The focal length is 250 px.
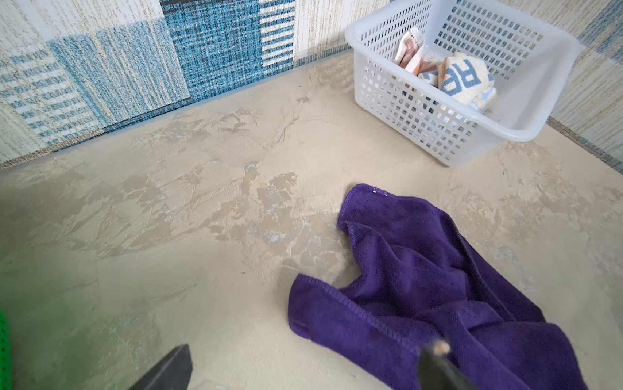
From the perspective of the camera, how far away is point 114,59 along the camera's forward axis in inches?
12.14

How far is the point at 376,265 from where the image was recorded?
0.841ft

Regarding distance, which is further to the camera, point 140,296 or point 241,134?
point 241,134

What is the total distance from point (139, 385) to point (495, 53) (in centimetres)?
66.9

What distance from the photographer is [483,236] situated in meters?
0.326

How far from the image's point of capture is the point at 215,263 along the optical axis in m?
0.262

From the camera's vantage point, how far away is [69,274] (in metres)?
0.237

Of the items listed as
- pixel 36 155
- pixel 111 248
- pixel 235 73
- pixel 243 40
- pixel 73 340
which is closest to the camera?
pixel 73 340

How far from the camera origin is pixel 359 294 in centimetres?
24.6

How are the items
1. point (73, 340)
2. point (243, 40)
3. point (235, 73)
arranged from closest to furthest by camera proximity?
point (73, 340), point (243, 40), point (235, 73)

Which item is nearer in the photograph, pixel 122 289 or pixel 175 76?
pixel 122 289

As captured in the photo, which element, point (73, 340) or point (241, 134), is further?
point (241, 134)

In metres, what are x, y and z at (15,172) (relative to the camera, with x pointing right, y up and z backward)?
(-0.359, 0.025, -0.286)

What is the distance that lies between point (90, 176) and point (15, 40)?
0.473 ft

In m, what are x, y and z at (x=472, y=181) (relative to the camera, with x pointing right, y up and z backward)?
(0.240, 0.019, -0.373)

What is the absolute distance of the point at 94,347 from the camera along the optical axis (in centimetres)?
21.2

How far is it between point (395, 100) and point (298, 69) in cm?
20.9

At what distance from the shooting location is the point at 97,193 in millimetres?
285

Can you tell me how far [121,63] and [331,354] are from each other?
1.358ft

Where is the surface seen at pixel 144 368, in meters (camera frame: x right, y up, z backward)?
(-0.145, -0.141, -0.209)

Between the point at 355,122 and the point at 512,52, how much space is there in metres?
0.348

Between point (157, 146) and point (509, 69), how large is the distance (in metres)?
0.640

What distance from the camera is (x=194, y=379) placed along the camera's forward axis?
21.0 cm
